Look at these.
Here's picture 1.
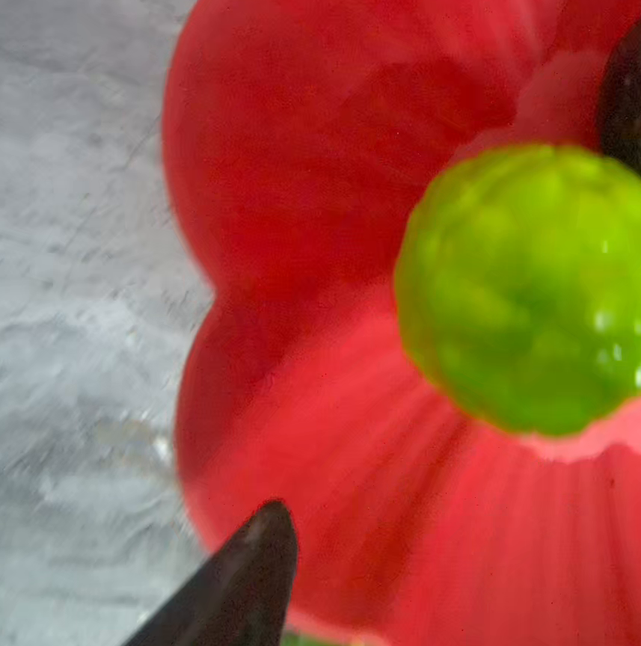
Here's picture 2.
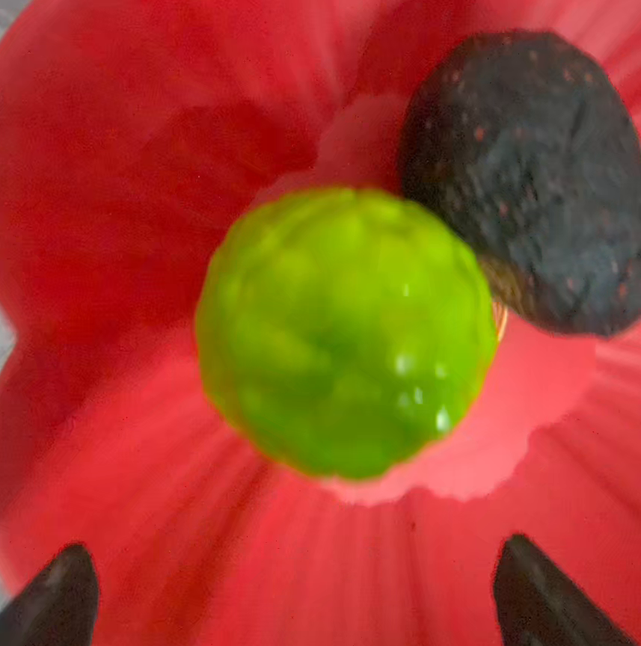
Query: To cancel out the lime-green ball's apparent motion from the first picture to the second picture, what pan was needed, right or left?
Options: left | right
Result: left
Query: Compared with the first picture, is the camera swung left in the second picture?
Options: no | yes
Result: no
